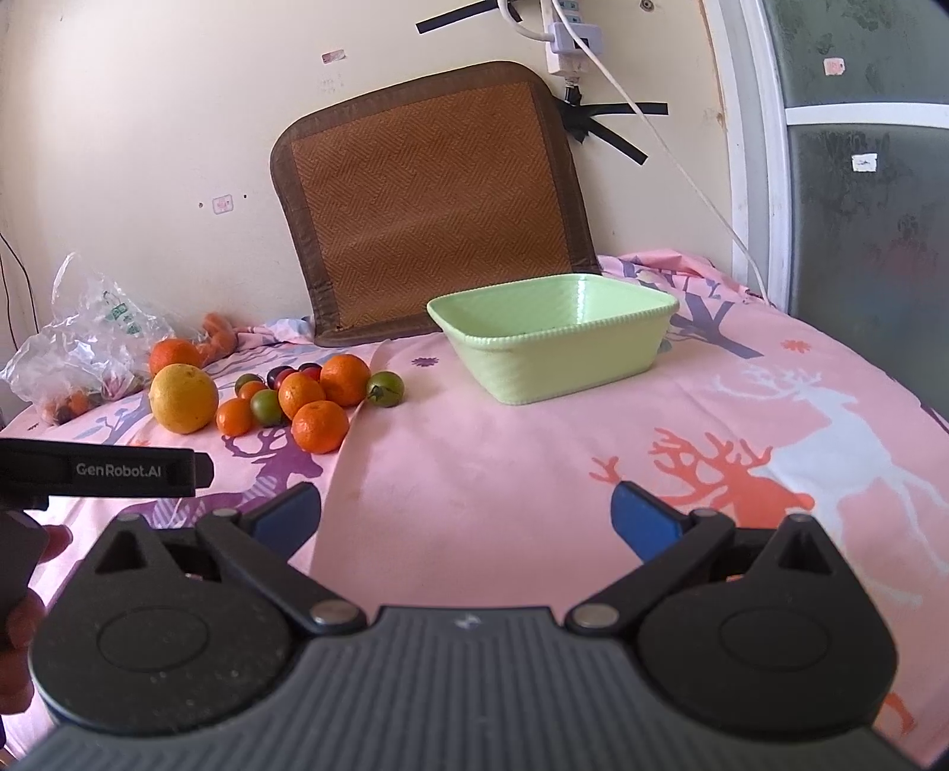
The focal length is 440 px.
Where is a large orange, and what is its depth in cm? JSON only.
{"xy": [344, 376], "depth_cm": 32.5}
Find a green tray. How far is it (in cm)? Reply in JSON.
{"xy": [551, 335], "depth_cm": 27.1}
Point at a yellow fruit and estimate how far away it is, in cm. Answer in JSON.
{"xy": [182, 397], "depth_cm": 31.3}
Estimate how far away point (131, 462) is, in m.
0.132
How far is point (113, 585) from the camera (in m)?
0.049
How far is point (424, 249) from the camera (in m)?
0.559
